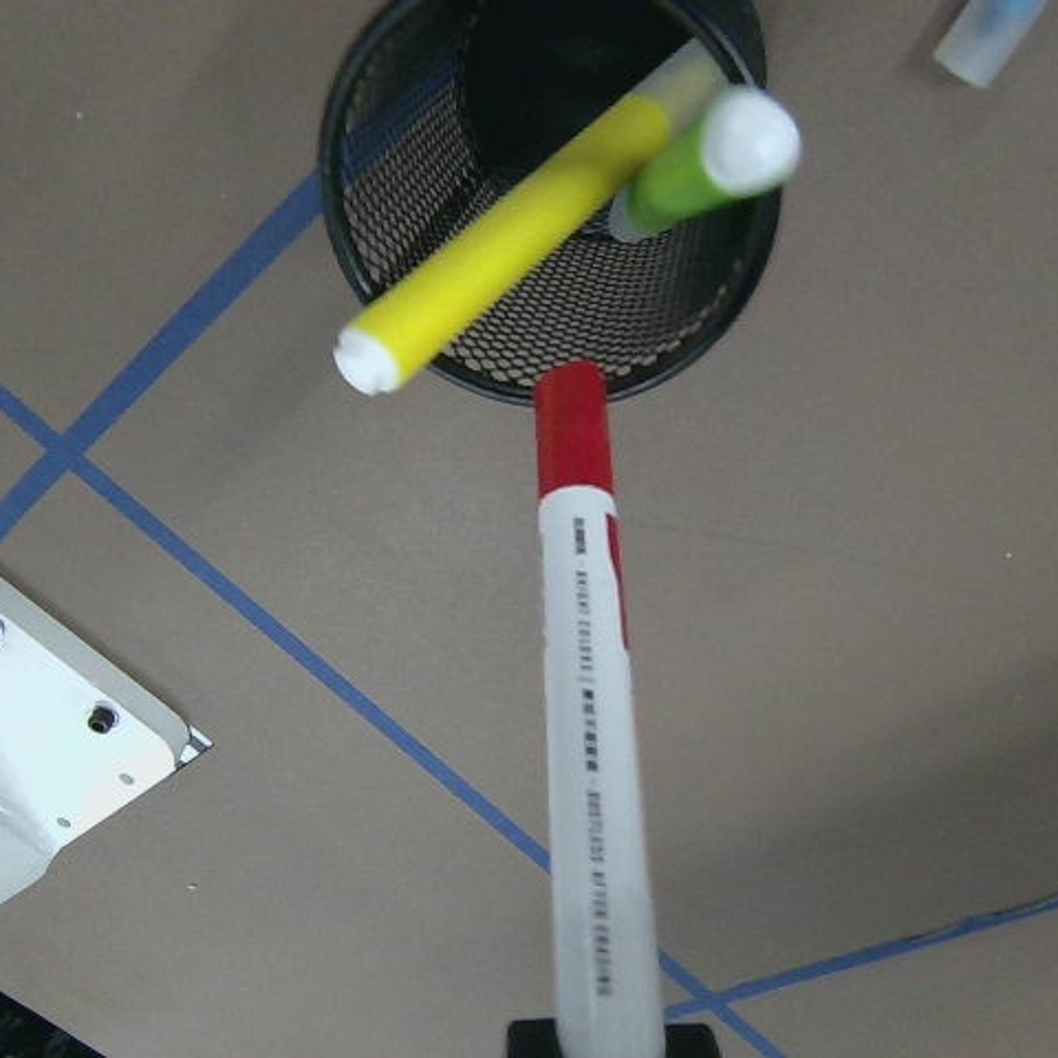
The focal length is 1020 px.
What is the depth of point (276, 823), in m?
0.490
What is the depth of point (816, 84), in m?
0.263
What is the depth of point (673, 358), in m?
0.209
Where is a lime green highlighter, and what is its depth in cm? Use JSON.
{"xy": [739, 153], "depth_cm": 16.6}
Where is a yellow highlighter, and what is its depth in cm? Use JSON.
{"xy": [439, 298], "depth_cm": 17.1}
